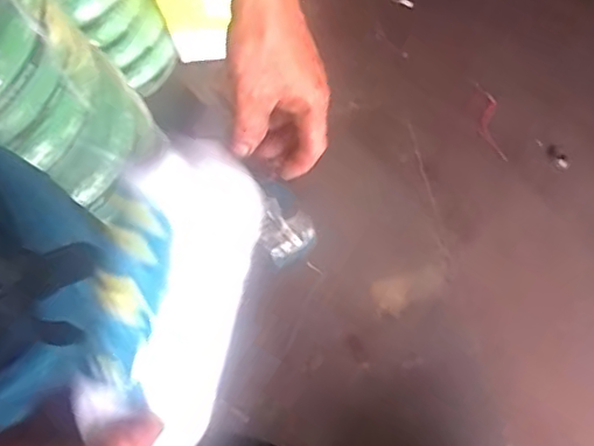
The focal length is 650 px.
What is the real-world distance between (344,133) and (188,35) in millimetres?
438

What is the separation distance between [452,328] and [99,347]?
3.467ft

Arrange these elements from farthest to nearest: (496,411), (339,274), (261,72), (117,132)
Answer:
(339,274) → (496,411) → (117,132) → (261,72)

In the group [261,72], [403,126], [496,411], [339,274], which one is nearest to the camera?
[261,72]

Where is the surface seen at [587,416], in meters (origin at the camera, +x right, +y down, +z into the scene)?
(0.563, 0.376, 1.202)

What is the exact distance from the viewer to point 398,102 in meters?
1.502

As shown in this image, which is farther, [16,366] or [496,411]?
[496,411]

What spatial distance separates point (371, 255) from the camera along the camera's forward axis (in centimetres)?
135.7

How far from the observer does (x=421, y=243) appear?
1369 mm

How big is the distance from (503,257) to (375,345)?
0.336 meters

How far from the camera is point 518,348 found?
126.0 cm

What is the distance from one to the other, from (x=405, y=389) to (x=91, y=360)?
0.991 metres

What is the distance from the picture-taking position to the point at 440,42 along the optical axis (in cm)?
158.3

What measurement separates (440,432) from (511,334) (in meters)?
0.247

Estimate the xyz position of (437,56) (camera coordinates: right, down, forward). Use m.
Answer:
(0.342, -0.406, 1.559)

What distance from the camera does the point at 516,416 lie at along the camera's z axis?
1210 millimetres

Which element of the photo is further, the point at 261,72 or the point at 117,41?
the point at 117,41

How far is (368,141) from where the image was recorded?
1472 mm

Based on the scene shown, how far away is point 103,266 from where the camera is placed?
31.6 cm

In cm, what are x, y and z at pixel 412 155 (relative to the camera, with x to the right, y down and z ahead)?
(26.4, -15.3, 146.1)

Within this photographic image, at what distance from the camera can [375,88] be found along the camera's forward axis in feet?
4.974

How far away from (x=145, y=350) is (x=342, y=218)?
42.99 inches

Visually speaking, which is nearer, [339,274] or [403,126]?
[339,274]
